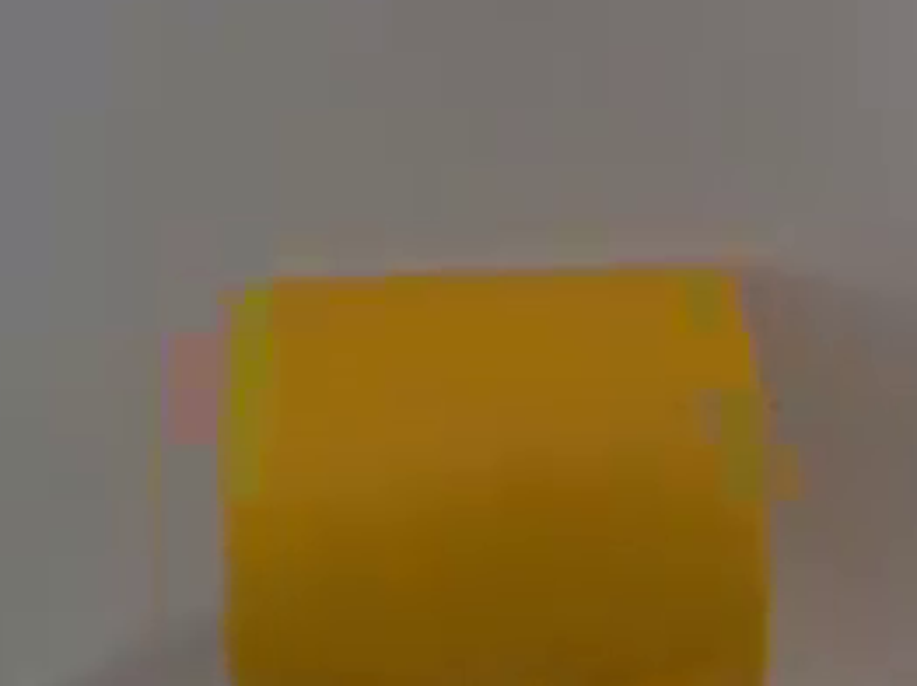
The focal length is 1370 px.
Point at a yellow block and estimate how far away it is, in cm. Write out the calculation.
Location: (495, 491)
Opposite edges: (233, 667), (765, 654)
Size in the image = √((765 − 233)² + (667 − 654)²) = 532 px
True size ≈ 3.0 cm
Depth = focal length × true size / size in the image = 1370 × 3.0 / 532 = 7.7 cm
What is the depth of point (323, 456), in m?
0.074
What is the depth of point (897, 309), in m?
0.095
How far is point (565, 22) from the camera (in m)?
0.083
